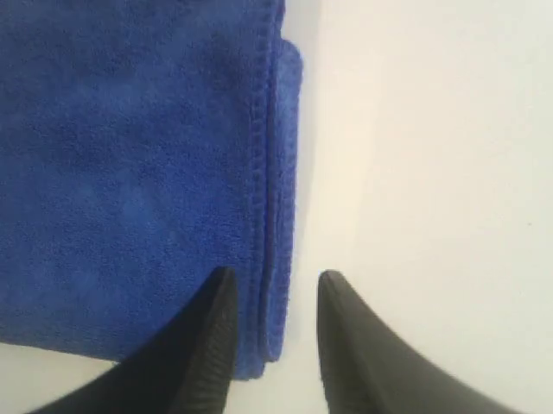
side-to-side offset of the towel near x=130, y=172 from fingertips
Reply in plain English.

The lateral move that lines the hand up with the towel near x=130, y=172 is 5.8 cm to the left.

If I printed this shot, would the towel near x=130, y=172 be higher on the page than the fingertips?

Yes.

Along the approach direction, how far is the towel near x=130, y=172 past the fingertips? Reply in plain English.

To be level with the towel near x=130, y=172, the gripper must still advance 6.7 cm.

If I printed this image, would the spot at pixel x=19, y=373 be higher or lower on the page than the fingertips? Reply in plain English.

In the image, the spot at pixel x=19, y=373 appears lower than the fingertips.

